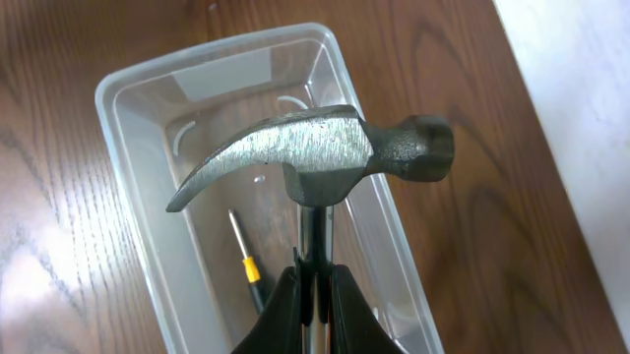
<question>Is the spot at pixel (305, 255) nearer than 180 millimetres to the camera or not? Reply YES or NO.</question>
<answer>YES</answer>
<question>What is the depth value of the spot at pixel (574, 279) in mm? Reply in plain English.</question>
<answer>Approximately 365 millimetres.</answer>
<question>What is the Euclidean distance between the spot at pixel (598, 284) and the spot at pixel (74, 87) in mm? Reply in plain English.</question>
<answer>It's about 617 millimetres.</answer>
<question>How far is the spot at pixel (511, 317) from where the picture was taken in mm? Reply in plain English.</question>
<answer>Roughly 352 millimetres from the viewpoint.</answer>
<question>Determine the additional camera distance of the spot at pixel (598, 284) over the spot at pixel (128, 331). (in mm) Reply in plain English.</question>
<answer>62 millimetres.</answer>
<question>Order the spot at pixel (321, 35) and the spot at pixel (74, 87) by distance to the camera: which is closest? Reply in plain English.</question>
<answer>The spot at pixel (321, 35) is nearer the lens.</answer>
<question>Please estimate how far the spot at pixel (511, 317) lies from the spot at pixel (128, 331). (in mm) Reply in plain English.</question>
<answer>That's roughly 402 millimetres.</answer>
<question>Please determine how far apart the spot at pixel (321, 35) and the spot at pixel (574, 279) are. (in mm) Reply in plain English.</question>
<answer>Looks like 391 millimetres.</answer>
